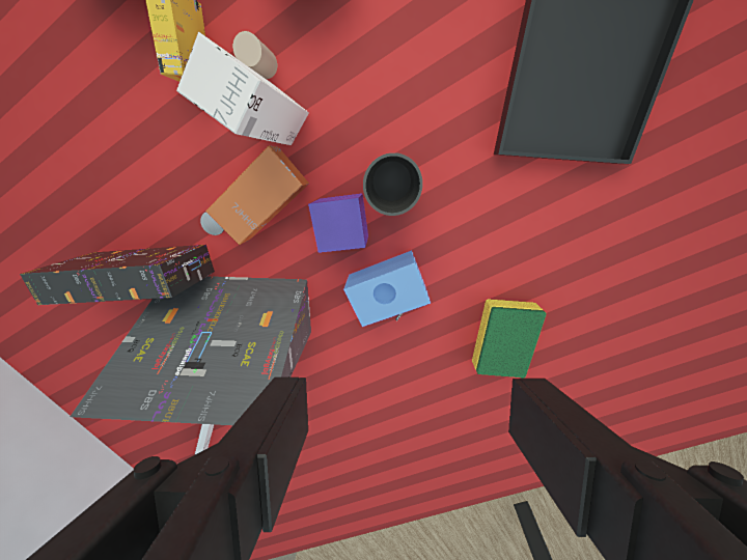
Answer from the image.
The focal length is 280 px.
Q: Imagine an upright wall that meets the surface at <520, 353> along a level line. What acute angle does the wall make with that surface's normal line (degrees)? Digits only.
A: 0
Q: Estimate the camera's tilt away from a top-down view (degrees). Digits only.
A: 22
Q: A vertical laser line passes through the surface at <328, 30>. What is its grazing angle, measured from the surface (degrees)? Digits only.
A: 90
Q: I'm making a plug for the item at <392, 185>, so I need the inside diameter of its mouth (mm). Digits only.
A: 42
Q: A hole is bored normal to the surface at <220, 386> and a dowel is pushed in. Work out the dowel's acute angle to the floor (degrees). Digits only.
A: 27
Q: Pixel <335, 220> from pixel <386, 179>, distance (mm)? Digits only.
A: 67
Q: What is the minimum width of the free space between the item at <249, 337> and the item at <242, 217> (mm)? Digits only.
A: 44
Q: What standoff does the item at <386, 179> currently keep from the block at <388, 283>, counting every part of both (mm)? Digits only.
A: 49
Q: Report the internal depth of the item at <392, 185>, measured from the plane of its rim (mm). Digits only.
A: 56
